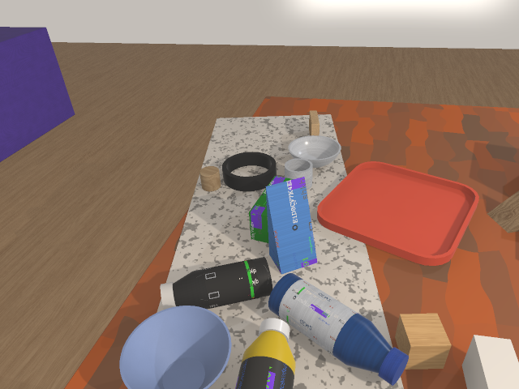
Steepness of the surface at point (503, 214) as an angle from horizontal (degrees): 40 deg
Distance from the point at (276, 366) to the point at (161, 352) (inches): 4.8 inches
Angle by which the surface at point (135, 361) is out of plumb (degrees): 32 deg
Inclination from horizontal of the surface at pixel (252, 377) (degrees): 19 deg
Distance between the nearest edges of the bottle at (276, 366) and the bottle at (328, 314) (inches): 0.3 inches
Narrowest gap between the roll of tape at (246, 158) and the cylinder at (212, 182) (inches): 0.3 inches
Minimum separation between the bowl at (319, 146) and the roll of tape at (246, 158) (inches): 1.2 inches
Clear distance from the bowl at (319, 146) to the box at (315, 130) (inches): 0.8 inches
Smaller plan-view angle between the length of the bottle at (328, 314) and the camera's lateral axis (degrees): 44 deg
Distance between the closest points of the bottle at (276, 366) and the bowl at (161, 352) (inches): 0.5 inches
